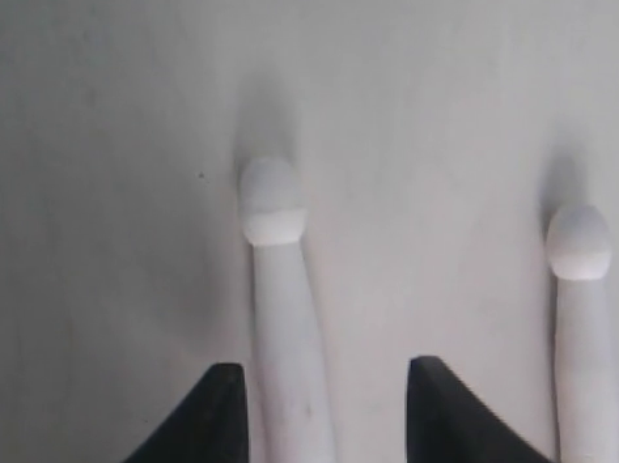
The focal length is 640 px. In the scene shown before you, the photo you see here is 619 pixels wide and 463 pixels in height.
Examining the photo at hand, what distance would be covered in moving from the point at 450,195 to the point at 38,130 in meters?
0.089

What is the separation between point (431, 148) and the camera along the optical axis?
14.7 cm

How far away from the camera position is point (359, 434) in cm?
14.8

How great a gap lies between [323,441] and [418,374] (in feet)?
0.144

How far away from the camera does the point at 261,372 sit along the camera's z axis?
13.8 cm

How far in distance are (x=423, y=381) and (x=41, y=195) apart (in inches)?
3.07

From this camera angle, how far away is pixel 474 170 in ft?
0.495

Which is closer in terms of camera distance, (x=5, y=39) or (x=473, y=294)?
(x=5, y=39)

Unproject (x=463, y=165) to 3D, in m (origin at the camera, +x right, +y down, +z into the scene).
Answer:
(0.036, -0.015, 0.150)

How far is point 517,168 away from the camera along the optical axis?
0.154 meters

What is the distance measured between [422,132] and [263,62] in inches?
1.54

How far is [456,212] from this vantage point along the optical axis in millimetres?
150

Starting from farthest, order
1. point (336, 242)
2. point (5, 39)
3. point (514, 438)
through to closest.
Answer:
point (336, 242) → point (5, 39) → point (514, 438)

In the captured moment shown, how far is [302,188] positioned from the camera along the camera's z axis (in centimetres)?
13.9

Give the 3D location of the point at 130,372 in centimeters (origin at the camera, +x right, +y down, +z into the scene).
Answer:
(-3.6, 2.8, 13.1)

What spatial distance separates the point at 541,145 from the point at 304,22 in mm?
65

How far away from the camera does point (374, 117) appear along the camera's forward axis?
0.467 feet

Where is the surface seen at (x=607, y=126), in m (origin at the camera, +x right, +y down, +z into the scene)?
(0.074, -0.026, 0.161)

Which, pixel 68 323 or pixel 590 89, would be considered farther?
pixel 590 89

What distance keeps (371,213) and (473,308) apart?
3.5 centimetres

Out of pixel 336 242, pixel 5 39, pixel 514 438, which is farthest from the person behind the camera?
pixel 336 242

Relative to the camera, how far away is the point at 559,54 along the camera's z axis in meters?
0.155
